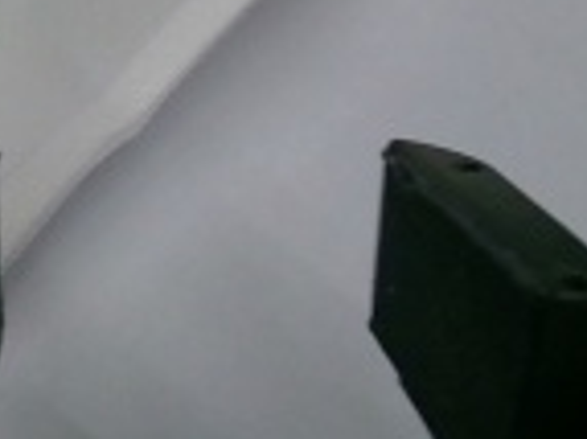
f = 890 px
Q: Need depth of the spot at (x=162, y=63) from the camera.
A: about 17.9 cm
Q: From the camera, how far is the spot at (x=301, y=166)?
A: about 19.1 cm
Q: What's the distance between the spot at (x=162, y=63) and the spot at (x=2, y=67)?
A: about 3.3 cm
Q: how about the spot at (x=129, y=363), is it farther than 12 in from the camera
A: no
